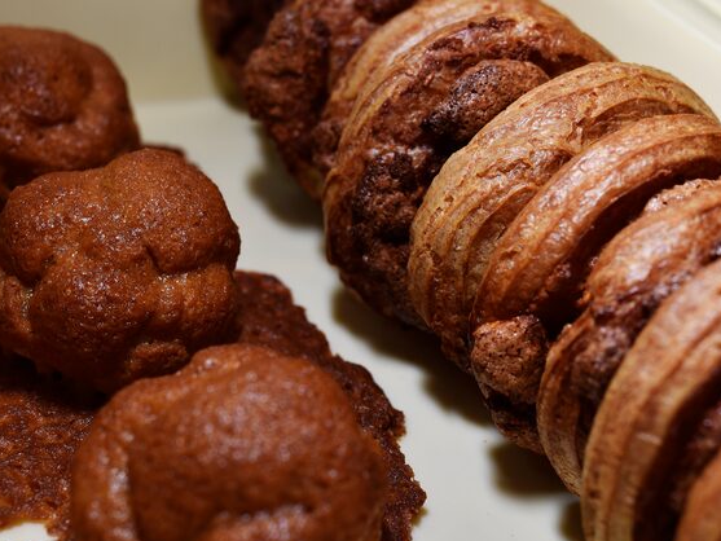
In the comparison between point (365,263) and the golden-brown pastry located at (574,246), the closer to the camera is the golden-brown pastry located at (574,246).
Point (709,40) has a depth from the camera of 19.3 in.
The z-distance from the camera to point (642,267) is 14.6 in.
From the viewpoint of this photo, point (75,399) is 17.4 in away.
